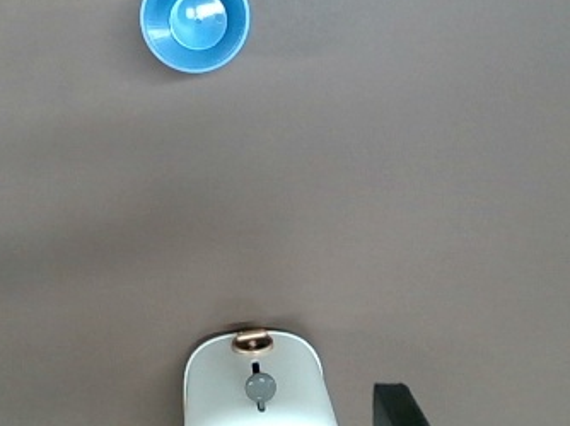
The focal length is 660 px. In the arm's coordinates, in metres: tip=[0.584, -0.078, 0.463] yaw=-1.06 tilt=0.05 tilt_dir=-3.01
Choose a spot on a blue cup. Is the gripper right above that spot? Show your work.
Blue cup: pixel (193, 14)
Where the gripper would land: (215, 140)
Offset right in the picture ≈ -0.016 m
Offset up in the picture ≈ 0.114 m
Picture right, in the arm's axes = (cos(yaw), sin(yaw)) = (cos(-1.06), sin(-1.06)) = (0.489, -0.872)
Picture up, in the arm's axes = (-sin(yaw), cos(yaw)) = (0.872, 0.489)
Move = offset right × picture right + offset up × picture up = -0.016 × (0.489, -0.872) + 0.114 × (0.872, 0.489) = (0.092, 0.070) m
Target = tip + move = (0.584, -0.078) + (0.092, 0.070) = (0.676, -0.008) m
Length of the move = √(0.092² + 0.070²) = 0.116 m
Lined up (within 0.02 m)? 0.116 ≥ 0.02, so no
